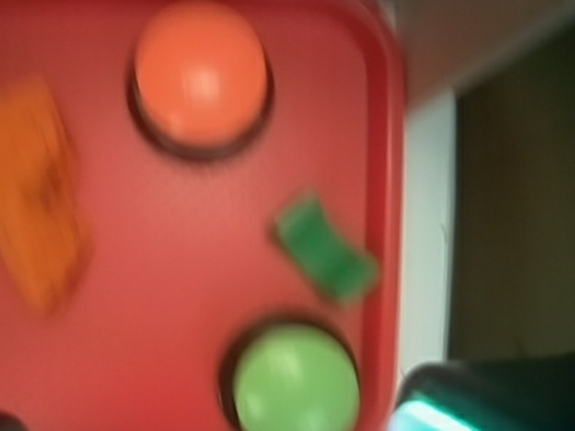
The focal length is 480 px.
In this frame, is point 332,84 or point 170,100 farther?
point 332,84

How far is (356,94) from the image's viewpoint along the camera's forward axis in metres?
0.32

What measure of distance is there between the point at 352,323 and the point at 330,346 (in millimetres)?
38

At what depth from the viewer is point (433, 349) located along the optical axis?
12.55 inches

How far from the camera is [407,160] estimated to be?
0.33 metres

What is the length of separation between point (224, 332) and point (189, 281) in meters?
0.04

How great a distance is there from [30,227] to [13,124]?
0.180ft

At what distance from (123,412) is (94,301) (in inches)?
2.83

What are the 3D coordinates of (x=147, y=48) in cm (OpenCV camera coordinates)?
(-7.6, -9.3, 26.2)

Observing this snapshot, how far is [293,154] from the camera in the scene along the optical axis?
30.9 centimetres

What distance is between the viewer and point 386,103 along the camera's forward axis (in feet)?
1.01

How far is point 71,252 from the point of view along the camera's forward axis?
0.26 m

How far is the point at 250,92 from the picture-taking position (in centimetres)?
27.3

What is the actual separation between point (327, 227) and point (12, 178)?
18.4cm

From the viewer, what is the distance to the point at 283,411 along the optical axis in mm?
255

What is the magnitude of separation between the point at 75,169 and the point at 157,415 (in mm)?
161

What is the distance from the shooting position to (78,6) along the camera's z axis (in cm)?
28.9

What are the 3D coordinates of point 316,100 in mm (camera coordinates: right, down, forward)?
(18, -73, 315)

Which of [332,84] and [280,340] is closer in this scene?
[280,340]

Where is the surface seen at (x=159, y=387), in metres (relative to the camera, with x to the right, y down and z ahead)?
(-0.078, 0.106, 0.280)
